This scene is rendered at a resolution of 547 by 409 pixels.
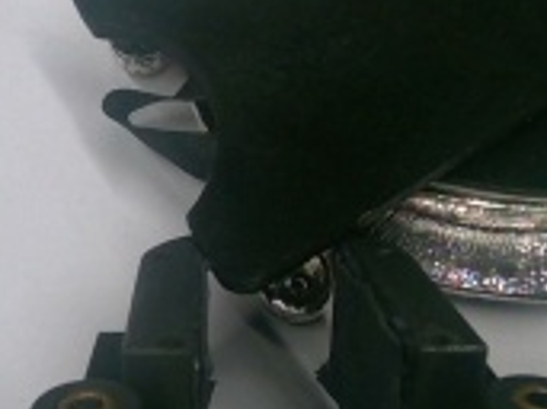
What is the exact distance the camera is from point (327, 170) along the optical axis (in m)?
0.090

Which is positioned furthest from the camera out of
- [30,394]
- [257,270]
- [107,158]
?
[107,158]

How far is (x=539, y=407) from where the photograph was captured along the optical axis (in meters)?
0.069

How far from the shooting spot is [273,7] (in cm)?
10.0

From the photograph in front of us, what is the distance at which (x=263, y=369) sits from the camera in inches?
4.36

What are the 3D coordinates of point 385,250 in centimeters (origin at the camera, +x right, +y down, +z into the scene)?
(1.4, 0.6, 9.0)

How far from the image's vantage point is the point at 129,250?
0.121 m

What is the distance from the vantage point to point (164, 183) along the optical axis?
12.7 cm

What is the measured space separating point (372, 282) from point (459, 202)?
0.024 m

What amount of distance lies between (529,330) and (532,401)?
48 mm

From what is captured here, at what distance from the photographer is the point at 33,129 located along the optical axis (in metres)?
0.132

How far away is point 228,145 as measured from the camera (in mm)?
90

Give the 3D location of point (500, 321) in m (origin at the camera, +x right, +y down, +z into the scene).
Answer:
(0.037, 0.019, 0.116)

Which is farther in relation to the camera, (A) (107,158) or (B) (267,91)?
(A) (107,158)

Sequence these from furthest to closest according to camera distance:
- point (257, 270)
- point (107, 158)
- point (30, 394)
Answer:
point (107, 158) > point (30, 394) > point (257, 270)

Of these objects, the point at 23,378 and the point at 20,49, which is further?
the point at 20,49

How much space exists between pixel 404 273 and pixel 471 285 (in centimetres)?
3.2

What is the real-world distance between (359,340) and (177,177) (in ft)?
0.189

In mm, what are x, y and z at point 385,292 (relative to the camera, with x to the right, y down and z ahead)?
(12, 10, 80)

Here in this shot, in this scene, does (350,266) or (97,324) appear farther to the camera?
(97,324)

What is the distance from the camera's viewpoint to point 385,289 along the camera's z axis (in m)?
0.081
